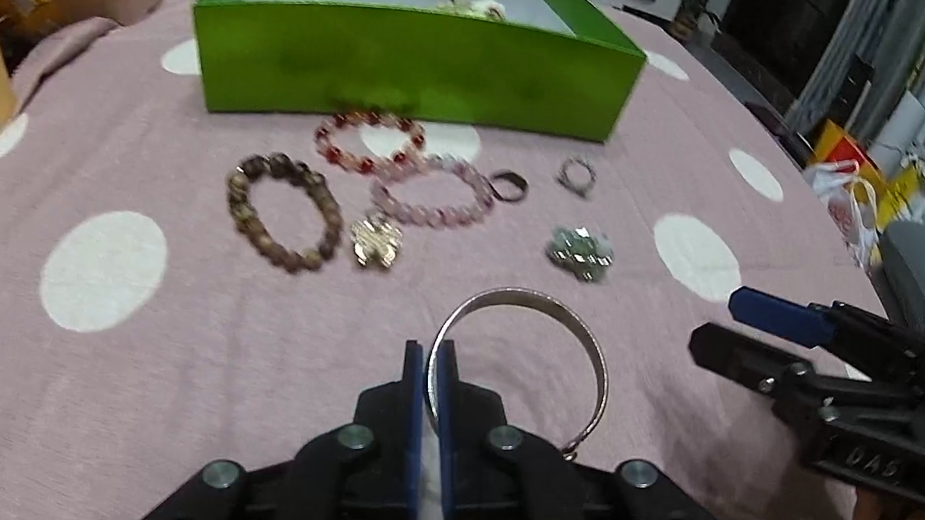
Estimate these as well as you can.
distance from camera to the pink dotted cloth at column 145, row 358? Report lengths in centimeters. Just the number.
14
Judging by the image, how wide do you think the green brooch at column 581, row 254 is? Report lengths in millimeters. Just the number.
22
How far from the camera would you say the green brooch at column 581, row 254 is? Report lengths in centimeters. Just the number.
20
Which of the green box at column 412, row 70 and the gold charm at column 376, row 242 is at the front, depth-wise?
gold charm
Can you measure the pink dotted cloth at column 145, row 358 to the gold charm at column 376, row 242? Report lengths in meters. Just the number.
0.11
